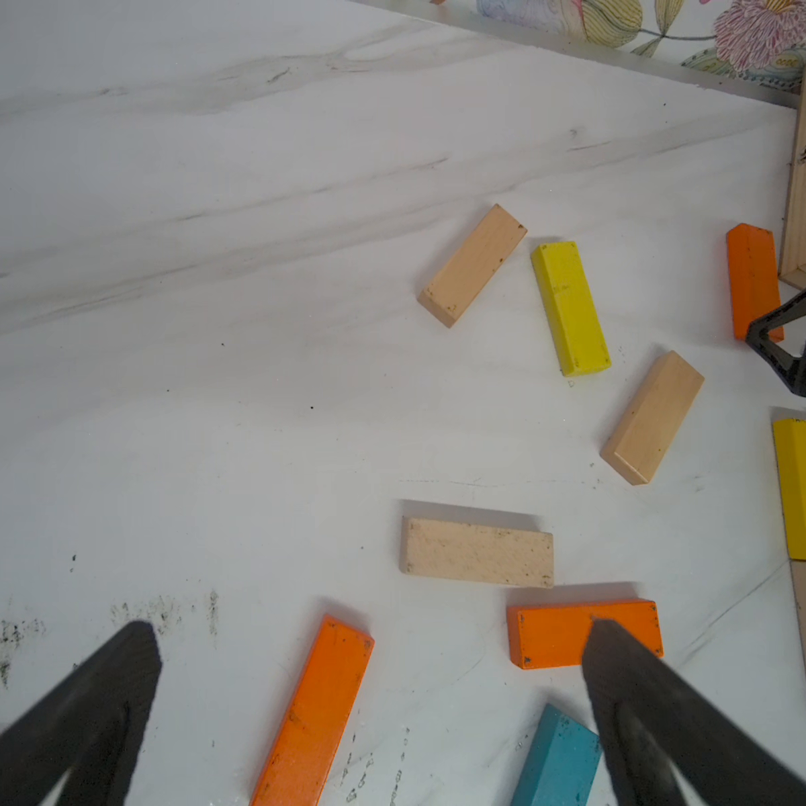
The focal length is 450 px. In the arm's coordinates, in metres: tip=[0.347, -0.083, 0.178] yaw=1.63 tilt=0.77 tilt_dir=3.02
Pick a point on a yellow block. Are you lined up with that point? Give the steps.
Yellow block: at (556, 261)
Going straight down, the gripper lands at: (324, 578)
Error right in the picture ≈ 0.154 m
Error up in the picture ≈ 0.192 m
Picture right, in the arm's axes = (cos(yaw), sin(yaw)) = (cos(1.63), sin(1.63)) = (-0.059, 0.998)
Picture up, in the arm's axes = (-sin(yaw), cos(yaw)) = (-0.998, -0.059)
Move = error right × picture right + error up × picture up = 0.154 × (-0.059, 0.998) + 0.192 × (-0.998, -0.059) = (-0.201, 0.142) m
New position = tip + move = (0.347, -0.083) + (-0.201, 0.142) = (0.146, 0.059) m
Length of the move = √((-0.201)² + 0.142²) = 0.246 m
Lined up (within 0.02 m)? 0.246 ≥ 0.02, so no
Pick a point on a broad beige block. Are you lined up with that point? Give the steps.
Broad beige block: at (449, 549)
Going straight down, the gripper lands at: (324, 578)
Error right in the picture ≈ 0.068 m
Error up in the picture ≈ 0.015 m
Picture right, in the arm's axes = (cos(yaw), sin(yaw)) = (cos(1.63), sin(1.63)) = (-0.059, 0.998)
Picture up, in the arm's axes = (-sin(yaw), cos(yaw)) = (-0.998, -0.059)
Move = error right × picture right + error up × picture up = 0.068 × (-0.059, 0.998) + 0.015 × (-0.998, -0.059) = (-0.019, 0.067) m
New position = tip + move = (0.347, -0.083) + (-0.019, 0.067) = (0.328, -0.016) m
Length of the move = √((-0.019)² + 0.067²) = 0.070 m
Lined up (within 0.02 m)? 0.070 ≥ 0.02, so no
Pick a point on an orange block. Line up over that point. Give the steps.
Orange block: at (296, 770)
Going straight down, the gripper lands at: (324, 578)
Error right in the picture ≈ -0.012 m
Error up in the picture ≈ -0.078 m
Picture right, in the arm's axes = (cos(yaw), sin(yaw)) = (cos(1.63), sin(1.63)) = (-0.059, 0.998)
Picture up, in the arm's axes = (-sin(yaw), cos(yaw)) = (-0.998, -0.059)
Move = error right × picture right + error up × picture up = -0.012 × (-0.059, 0.998) + (-0.078) × (-0.998, -0.059) = (0.079, -0.007) m
New position = tip + move = (0.347, -0.083) + (0.079, -0.007) = (0.426, -0.090) m
Length of the move = √(0.079² + (-0.007)²) = 0.079 m
Already lined up (within 0.02 m)? 0.079 ≥ 0.02, so no
